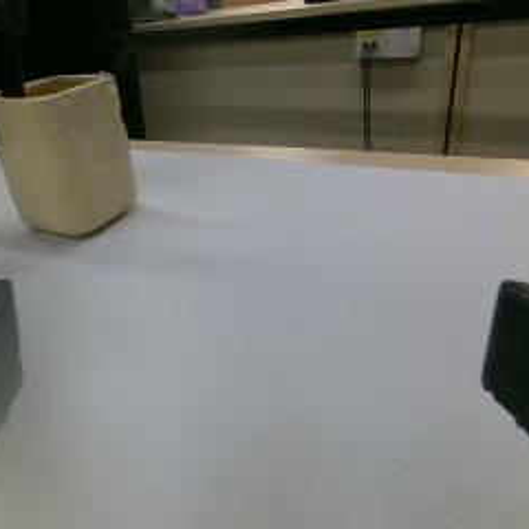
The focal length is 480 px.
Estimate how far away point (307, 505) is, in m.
0.164
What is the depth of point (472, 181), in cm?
37.2
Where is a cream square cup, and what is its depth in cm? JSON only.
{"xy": [56, 126], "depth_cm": 32.7}
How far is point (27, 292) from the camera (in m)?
0.316
